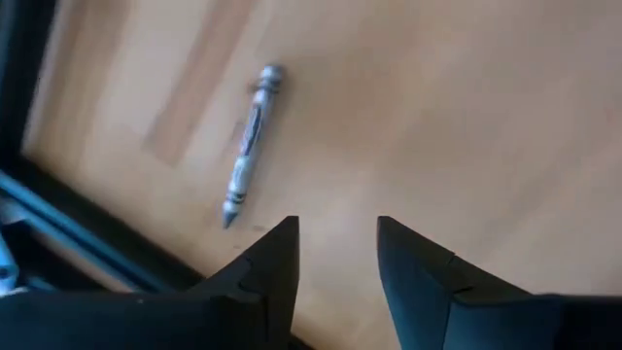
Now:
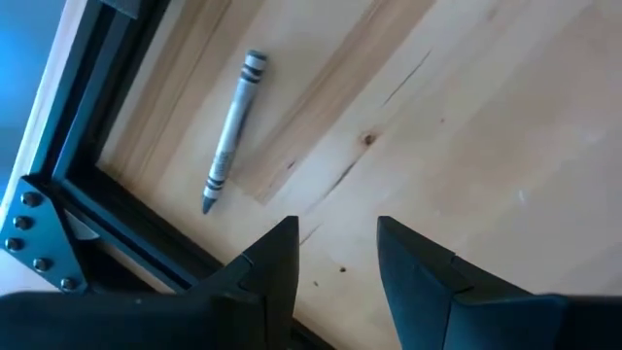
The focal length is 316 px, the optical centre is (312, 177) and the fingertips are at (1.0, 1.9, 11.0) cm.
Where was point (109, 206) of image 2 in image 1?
[36, 190]
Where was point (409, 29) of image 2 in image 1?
out of view
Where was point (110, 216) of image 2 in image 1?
[37, 199]
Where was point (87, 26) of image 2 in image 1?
out of view
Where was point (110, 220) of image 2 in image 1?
[37, 202]
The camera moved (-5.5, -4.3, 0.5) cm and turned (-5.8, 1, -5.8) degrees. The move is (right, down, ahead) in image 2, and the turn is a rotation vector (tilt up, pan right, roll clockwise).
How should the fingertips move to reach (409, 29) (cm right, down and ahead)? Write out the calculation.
In image 1: out of view, so can't triangulate
Depth ≈ 12.8 cm
Right of the camera = (x − centre x) × depth / focal length = (409 − 312) × 12.8 / 316 = 3.9 cm
Down from the camera = (y − centre y) × depth / focal length = (29 − 177) × 12.8 / 316 = -6.0 cm
From the fingertips = (right, down, depth) − fingertips = (3.9, -6.0, 12.8) − (1.0, 1.9, 11.0) = (2.9, -7.9, 1.8) cm
Between the fingers? no
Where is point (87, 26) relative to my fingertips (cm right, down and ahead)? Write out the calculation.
In image 1: out of view, so can't triangulate
Depth ≈ 13.4 cm
Right of the camera ≈ -9.7 cm
Down from the camera ≈ -6.5 cm
From the fingertips = (right, down, depth) − fingertips = (-9.7, -6.5, 13.4) − (1.0, 1.9, 11.0) = (-10.7, -8.4, 2.4) cm
Between the fingers? no
